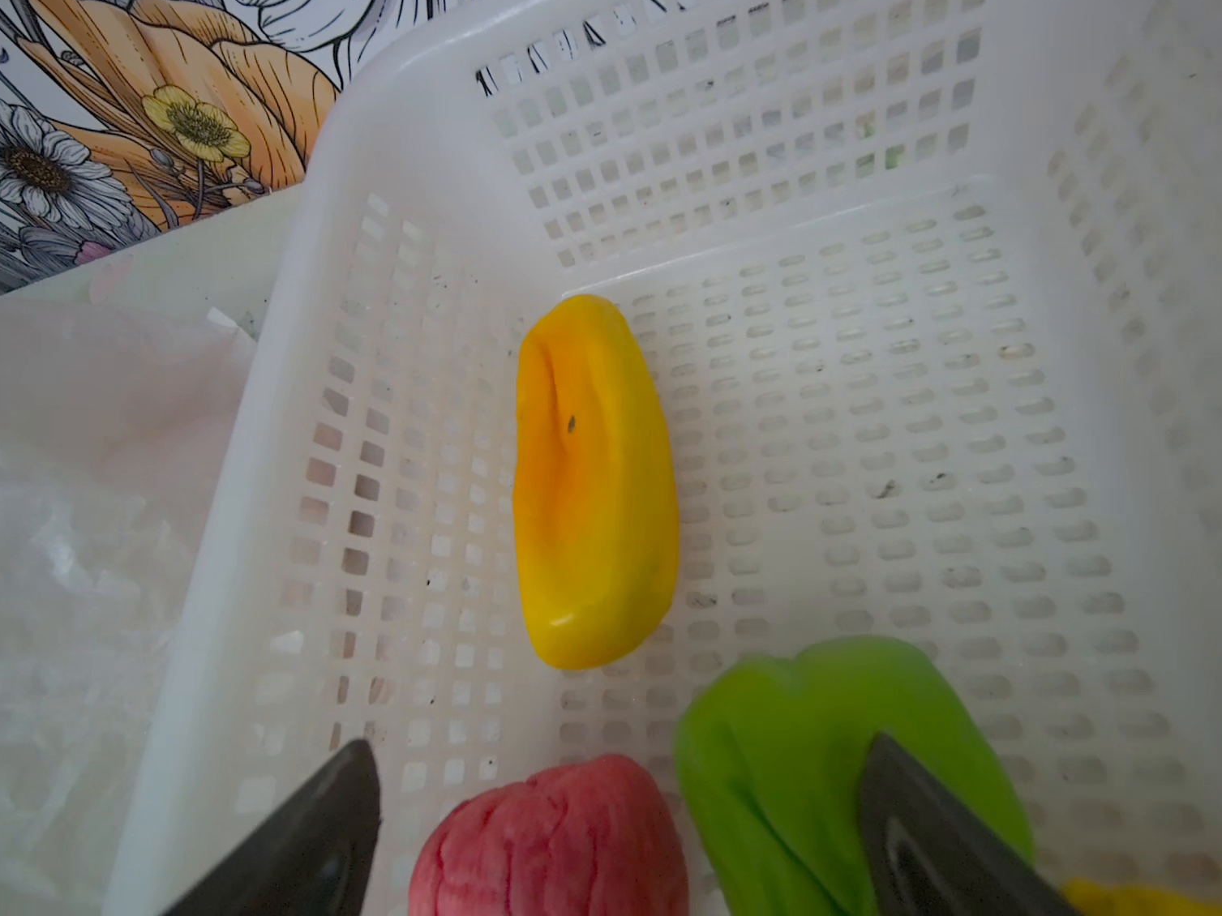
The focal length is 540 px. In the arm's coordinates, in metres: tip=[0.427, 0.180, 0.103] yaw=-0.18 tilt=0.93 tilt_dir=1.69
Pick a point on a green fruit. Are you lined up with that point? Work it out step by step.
Green fruit: pixel (782, 744)
Where the gripper would land, going straight down: (665, 756)
Gap right in the image ≈ 0.026 m
Gap up in the image ≈ 0.003 m
Image right, in the arm's axes = (cos(yaw), sin(yaw)) = (cos(-0.18), sin(-0.18)) = (0.984, -0.179)
Image up, in the arm's axes = (-sin(yaw), cos(yaw)) = (0.179, 0.984)
Move = gap right × image right + gap up × image up = 0.026 × (0.984, -0.179) + 0.003 × (0.179, 0.984) = (0.026, -0.002) m
New position = tip + move = (0.427, 0.180) + (0.026, -0.002) = (0.453, 0.178) m
Length of the move = √(0.026² + (-0.002)²) = 0.026 m
Lined up (within 0.02 m)? 0.026 ≥ 0.02, so no
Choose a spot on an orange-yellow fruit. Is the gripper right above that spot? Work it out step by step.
Orange-yellow fruit: pixel (595, 483)
Where the gripper would land, going straight down: (665, 756)
Gap right in the image ≈ -0.021 m
Gap up in the image ≈ 0.066 m
Image right, in the arm's axes = (cos(yaw), sin(yaw)) = (cos(-0.18), sin(-0.18)) = (0.984, -0.179)
Image up, in the arm's axes = (-sin(yaw), cos(yaw)) = (0.179, 0.984)
Move = gap right × image right + gap up × image up = -0.021 × (0.984, -0.179) + 0.066 × (0.179, 0.984) = (-0.009, 0.069) m
New position = tip + move = (0.427, 0.180) + (-0.009, 0.069) = (0.418, 0.249) m
Length of the move = √((-0.009)² + 0.069²) = 0.070 m
Lined up (within 0.02 m)? 0.070 ≥ 0.02, so no
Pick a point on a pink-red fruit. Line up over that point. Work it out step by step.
Pink-red fruit: pixel (555, 844)
Where the gripper would land, going straight down: (665, 756)
Gap right in the image ≈ -0.025 m
Gap up in the image ≈ -0.016 m
Image right, in the arm's axes = (cos(yaw), sin(yaw)) = (cos(-0.18), sin(-0.18)) = (0.984, -0.179)
Image up, in the arm's axes = (-sin(yaw), cos(yaw)) = (0.179, 0.984)
Move = gap right × image right + gap up × image up = -0.025 × (0.984, -0.179) + (-0.016) × (0.179, 0.984) = (-0.027, -0.011) m
New position = tip + move = (0.427, 0.180) + (-0.027, -0.011) = (0.400, 0.169) m
Length of the move = √((-0.027)² + (-0.011)²) = 0.029 m
Lined up before the move (within 0.02 m)? 0.029 ≥ 0.02, so no
